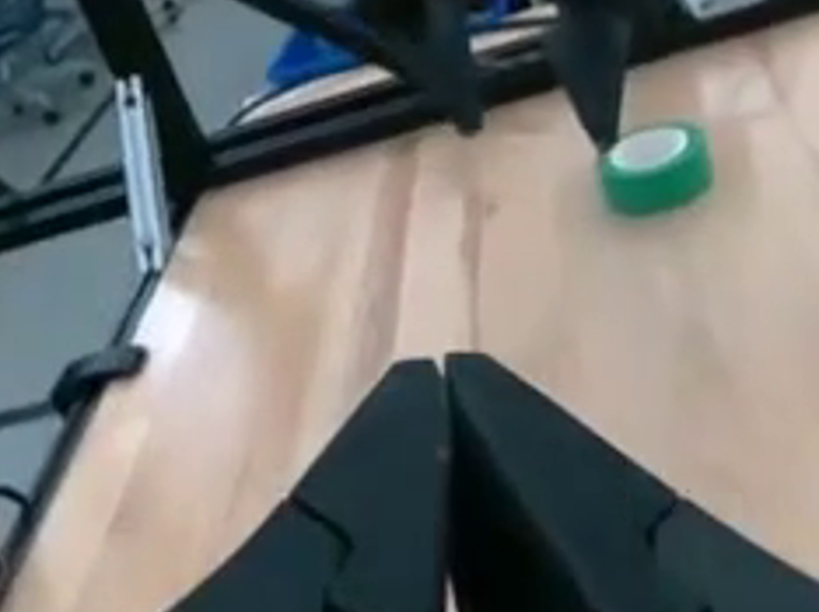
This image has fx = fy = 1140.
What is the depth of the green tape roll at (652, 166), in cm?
60.8
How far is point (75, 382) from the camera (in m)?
0.69
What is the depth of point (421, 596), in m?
0.06
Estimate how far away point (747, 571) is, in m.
0.07
